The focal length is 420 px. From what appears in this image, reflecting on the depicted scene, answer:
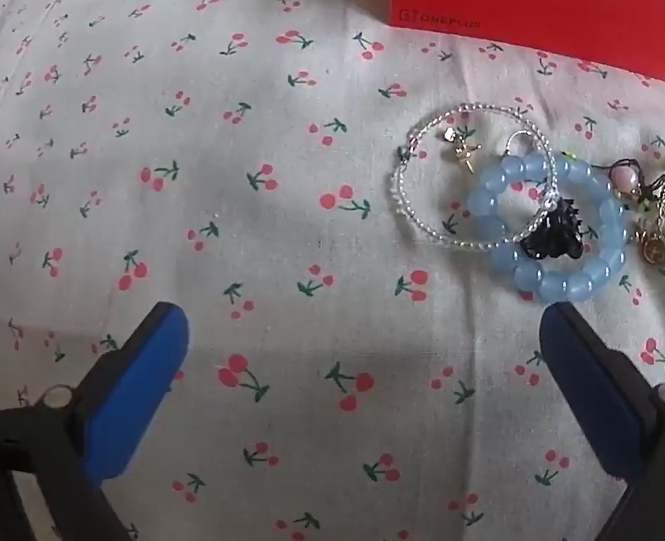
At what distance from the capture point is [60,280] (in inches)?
6.27

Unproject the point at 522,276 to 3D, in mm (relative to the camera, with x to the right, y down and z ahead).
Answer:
(69, 4, 143)

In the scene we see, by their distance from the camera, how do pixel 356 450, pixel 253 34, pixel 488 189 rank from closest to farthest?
pixel 356 450 < pixel 488 189 < pixel 253 34

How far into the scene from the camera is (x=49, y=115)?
7.34 inches

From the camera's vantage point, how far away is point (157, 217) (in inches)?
6.36

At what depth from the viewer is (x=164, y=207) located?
0.162m

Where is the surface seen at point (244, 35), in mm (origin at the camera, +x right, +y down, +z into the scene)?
(-45, -113, 179)

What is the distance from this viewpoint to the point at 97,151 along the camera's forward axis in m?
0.173

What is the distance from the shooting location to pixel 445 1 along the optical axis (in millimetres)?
157

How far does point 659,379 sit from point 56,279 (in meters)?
0.256

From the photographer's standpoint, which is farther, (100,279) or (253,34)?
(253,34)

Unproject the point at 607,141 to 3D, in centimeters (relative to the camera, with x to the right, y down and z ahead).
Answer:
(12.6, -5.4, 15.4)

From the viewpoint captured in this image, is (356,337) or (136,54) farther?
(136,54)

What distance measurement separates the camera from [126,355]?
0.084 meters

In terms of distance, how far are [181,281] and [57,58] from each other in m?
0.180

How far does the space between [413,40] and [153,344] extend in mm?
174

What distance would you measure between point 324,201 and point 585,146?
0.118 metres

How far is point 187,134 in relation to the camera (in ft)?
0.551

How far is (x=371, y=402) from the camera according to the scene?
0.135m

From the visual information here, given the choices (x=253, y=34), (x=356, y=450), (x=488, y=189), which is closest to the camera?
(x=356, y=450)

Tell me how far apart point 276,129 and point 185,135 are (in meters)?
0.041

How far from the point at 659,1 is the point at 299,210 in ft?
0.627

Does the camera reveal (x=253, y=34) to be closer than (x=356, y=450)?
No
